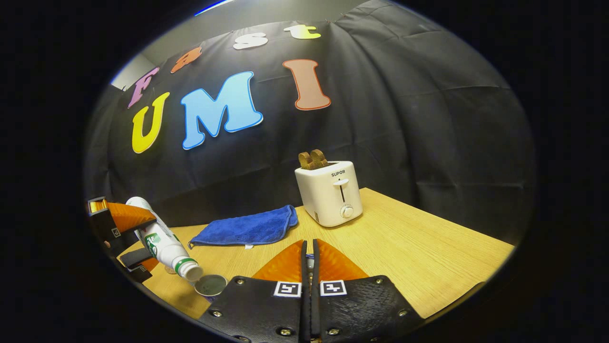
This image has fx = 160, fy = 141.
**Question:** How far from the camera would you say point x=375, y=204 is?
**Answer:** 419 millimetres

**Question:** From where the camera is, is point x=372, y=147 the more distant one compared to point x=252, y=247? Write 1 for yes and 0 for no.
**Answer:** 1

**Question:** Using depth, how far is point x=372, y=196 from point x=239, y=257?
**Answer:** 460 millimetres

**Question:** So how far away from us is point x=219, y=210 in this picture?
**Answer:** 542 millimetres

